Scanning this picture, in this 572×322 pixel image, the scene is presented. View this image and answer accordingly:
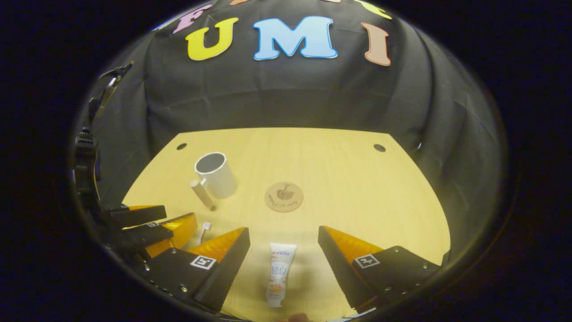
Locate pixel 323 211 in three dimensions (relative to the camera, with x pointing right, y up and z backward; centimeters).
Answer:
(8.3, -11.8, -29.7)

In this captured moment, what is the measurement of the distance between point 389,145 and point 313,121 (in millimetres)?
380

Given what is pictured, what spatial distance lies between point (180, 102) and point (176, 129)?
0.709ft

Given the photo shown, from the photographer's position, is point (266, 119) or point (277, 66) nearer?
point (277, 66)

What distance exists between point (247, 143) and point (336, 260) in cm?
51.9

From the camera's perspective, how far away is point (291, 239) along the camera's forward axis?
0.247 meters

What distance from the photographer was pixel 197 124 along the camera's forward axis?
2.225ft

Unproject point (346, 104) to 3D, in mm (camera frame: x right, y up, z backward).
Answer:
(267, 307, -549)

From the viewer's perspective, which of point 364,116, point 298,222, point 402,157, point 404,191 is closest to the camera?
point 298,222

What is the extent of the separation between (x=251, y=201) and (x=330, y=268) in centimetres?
24.0

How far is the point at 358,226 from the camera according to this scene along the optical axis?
25.8cm

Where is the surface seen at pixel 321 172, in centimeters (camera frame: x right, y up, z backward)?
(10.0, -2.5, -39.9)

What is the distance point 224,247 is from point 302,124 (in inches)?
25.36

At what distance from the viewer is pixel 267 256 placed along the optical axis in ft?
0.708

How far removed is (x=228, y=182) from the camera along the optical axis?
0.307m

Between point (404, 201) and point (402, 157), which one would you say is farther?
point (402, 157)

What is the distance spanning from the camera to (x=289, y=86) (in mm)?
534

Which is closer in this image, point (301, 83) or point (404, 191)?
point (404, 191)

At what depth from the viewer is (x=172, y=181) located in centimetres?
36.1

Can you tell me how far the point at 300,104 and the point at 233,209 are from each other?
21.30 inches

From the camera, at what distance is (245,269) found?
7.44 inches

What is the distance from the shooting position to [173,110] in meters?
0.599

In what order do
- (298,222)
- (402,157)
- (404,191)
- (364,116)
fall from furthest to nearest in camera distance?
1. (364,116)
2. (402,157)
3. (404,191)
4. (298,222)
